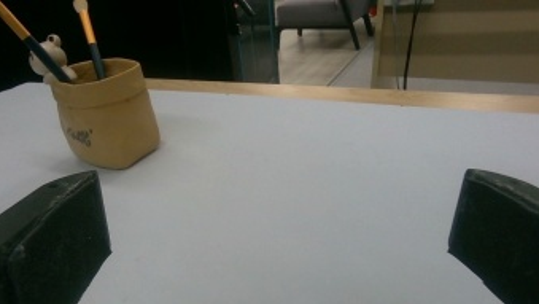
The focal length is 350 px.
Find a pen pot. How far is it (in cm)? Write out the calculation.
Pixel: (105, 112)
Edge pixels: (61, 126), (150, 103)
Size in the image = √((150 − 61)² + (126 − 103)²) = 92 px
Physical size ≈ 7.8 cm
Depth = focal length × physical size ÷ size in the image = 350 × 7.8 ÷ 92 = 29.7 cm
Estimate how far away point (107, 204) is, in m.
0.260
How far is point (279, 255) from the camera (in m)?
0.197
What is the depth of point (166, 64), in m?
1.428
